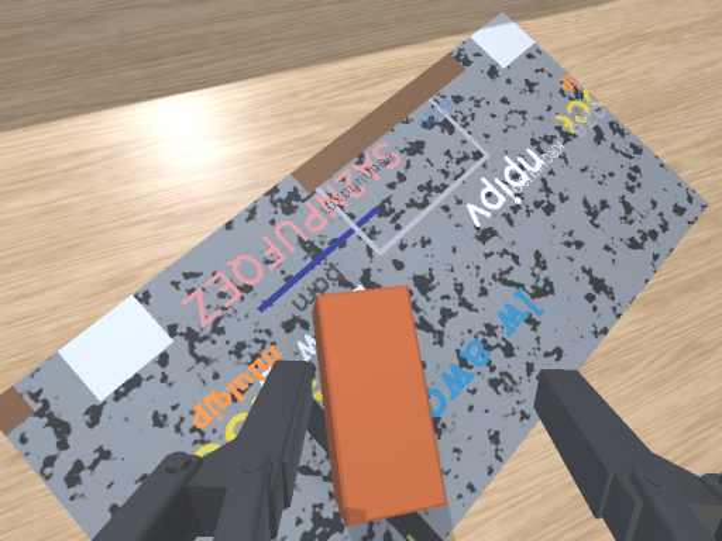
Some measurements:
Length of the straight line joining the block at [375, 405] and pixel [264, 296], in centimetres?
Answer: That's roughly 9.3 cm.
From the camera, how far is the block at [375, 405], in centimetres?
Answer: Its depth is about 19.0 cm.
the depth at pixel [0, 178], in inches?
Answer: Close to 9.4 in.
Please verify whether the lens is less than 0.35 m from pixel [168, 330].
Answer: Yes.
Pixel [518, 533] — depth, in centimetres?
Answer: Around 23.2 cm.
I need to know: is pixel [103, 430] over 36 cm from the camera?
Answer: No.
